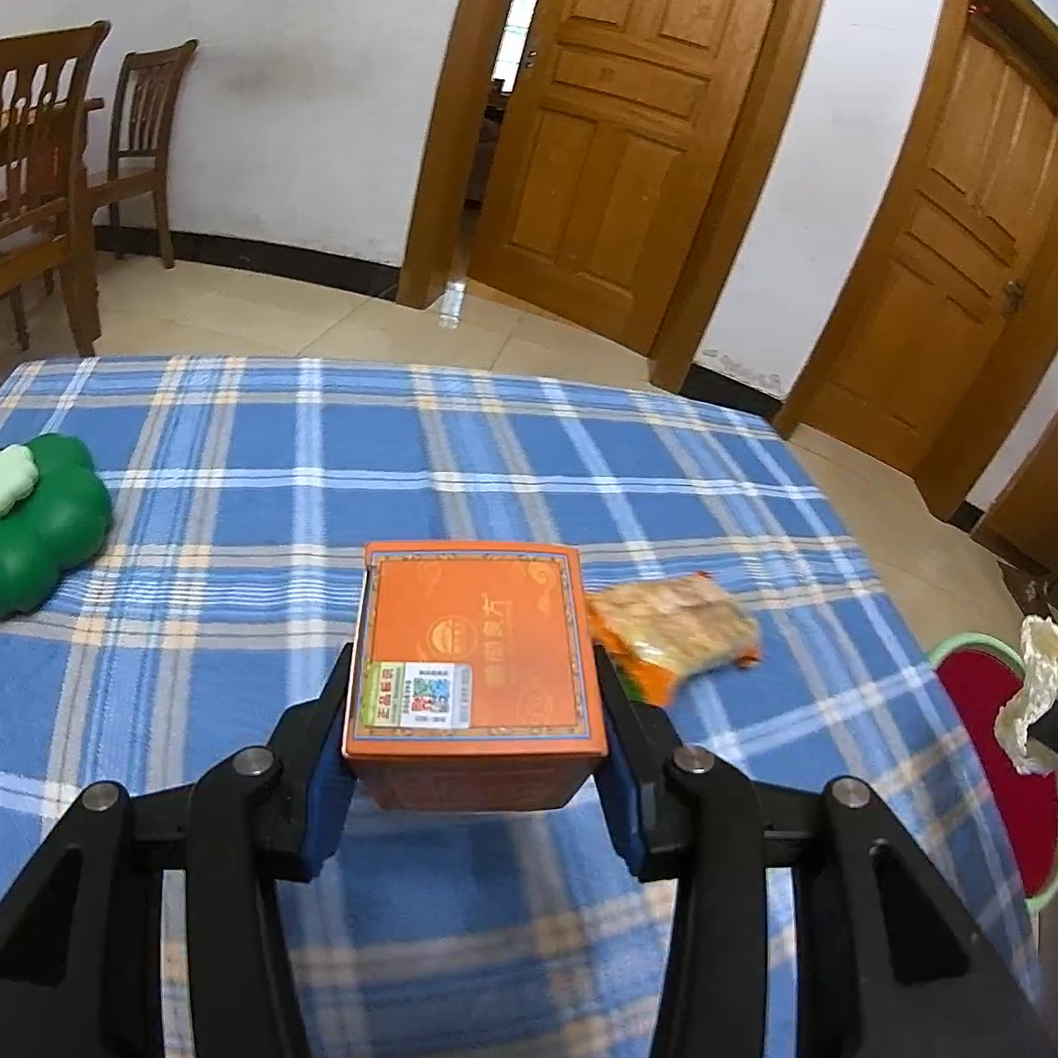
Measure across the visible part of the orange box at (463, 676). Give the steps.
Real size ≈ 4.2 cm
Opposite edges: (352, 676), (595, 676)
Size in pixels = 595 − 352 = 243 px
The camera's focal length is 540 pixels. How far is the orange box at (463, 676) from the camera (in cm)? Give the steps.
Depth = focal length × real size / size in pixels = 540 × 4.2 / 243 = 9.3 cm
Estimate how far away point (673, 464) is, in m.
0.317
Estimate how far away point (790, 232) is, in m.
1.237
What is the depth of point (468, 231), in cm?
202.7
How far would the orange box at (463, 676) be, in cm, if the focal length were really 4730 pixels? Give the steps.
Depth = focal length × real size / size in pixels = 4730 × 4.2 / 243 = 81.8 cm
